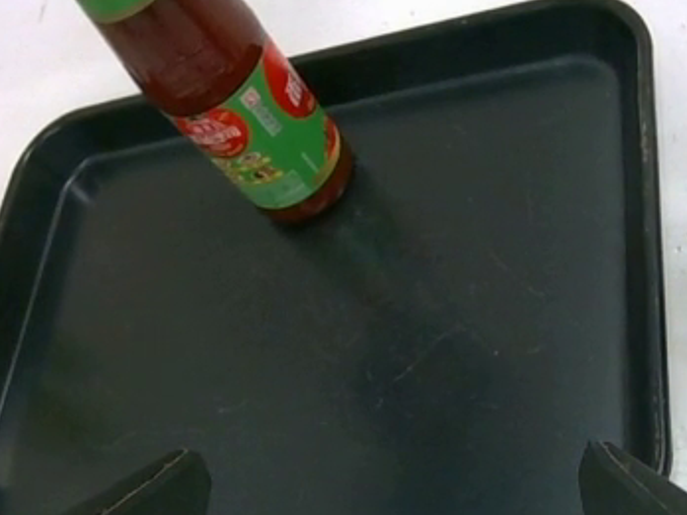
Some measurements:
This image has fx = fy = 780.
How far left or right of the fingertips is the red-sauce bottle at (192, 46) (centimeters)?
left by 7.2 cm
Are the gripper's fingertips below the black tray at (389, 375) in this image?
yes
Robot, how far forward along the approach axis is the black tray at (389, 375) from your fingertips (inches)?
4.7 in
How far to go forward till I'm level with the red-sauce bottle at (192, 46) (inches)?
7.0 in
